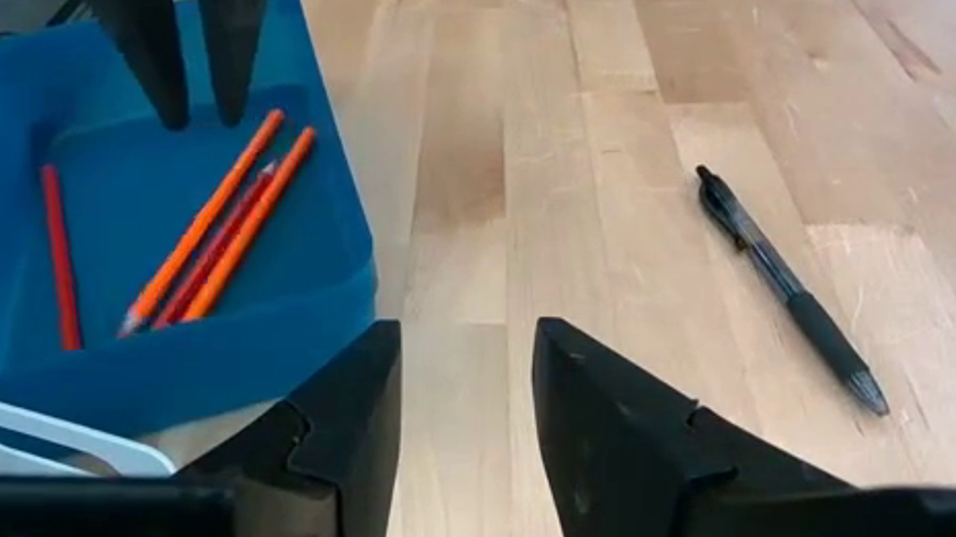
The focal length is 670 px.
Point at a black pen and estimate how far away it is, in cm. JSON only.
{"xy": [718, 198], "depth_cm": 32.0}
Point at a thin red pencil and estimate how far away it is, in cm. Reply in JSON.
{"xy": [68, 315], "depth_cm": 31.5}
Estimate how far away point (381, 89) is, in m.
0.426
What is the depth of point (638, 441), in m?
0.068
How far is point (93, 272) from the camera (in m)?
0.337
